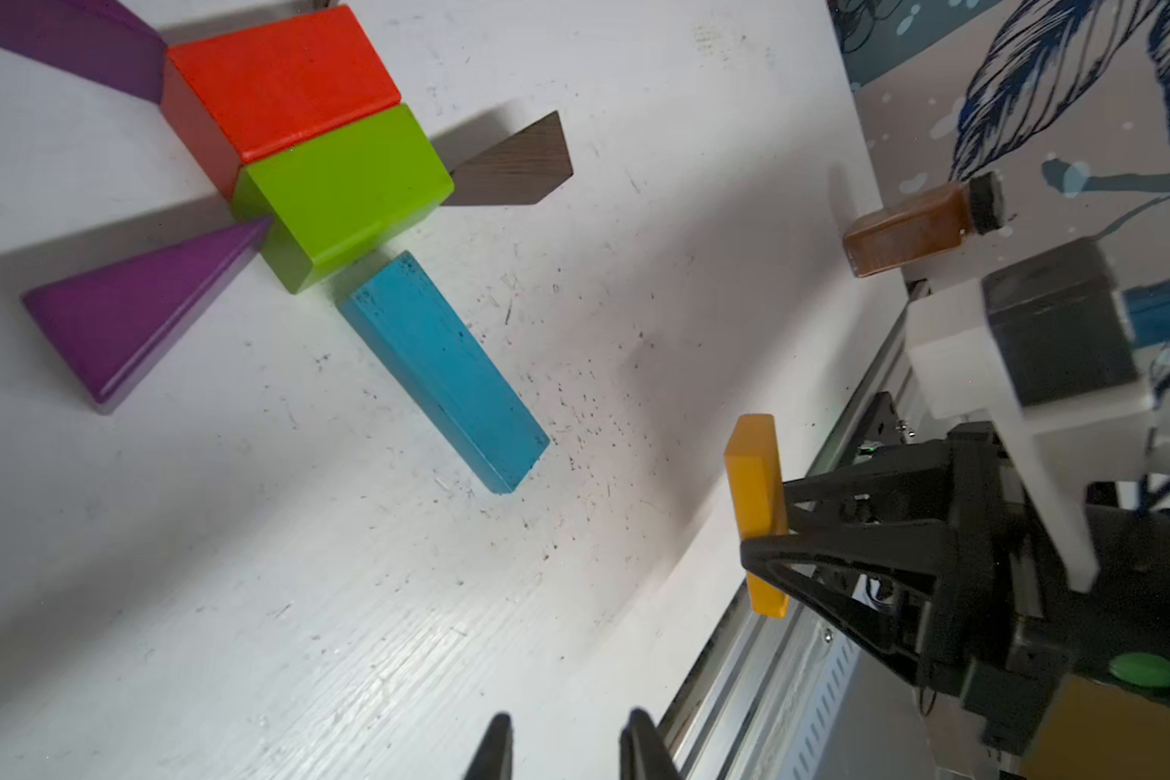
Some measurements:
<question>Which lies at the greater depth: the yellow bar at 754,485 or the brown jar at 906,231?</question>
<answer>The brown jar.</answer>
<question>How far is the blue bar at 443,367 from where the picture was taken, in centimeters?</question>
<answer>19.2cm.</answer>
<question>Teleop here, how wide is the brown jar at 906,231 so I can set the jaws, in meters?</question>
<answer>0.049m.</answer>
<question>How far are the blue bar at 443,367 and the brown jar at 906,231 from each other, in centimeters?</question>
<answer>43.4cm.</answer>
